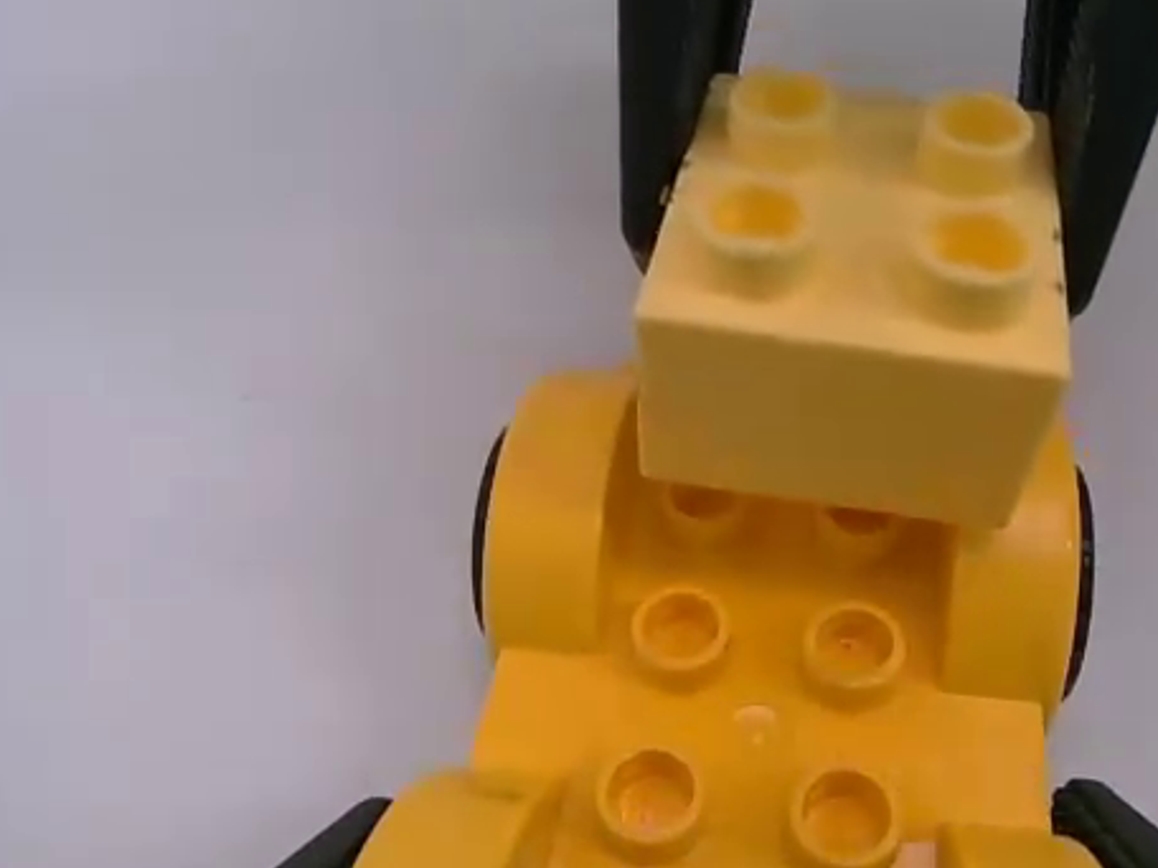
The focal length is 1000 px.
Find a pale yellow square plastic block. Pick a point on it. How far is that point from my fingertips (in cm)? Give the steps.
Where the fingertips would meet: pixel (725, 846), depth ≈ 9.5 cm
Pale yellow square plastic block: pixel (854, 326), depth ≈ 7.3 cm
Ahead = object depth - fingertip depth = 7.3 - 9.5 = -2.2 cm
Right of the fingertips ≈ 0.9 cm
Down from the fingertips ≈ -4.6 cm
Distance = sqrt(ahead^2 + right^2 + down^2) = sqrt((-2.2)^2 + 0.9^2 + (-4.6)^2) = 5.2 cm
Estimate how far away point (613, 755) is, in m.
0.085
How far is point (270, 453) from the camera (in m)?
0.138
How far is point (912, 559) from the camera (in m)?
0.099
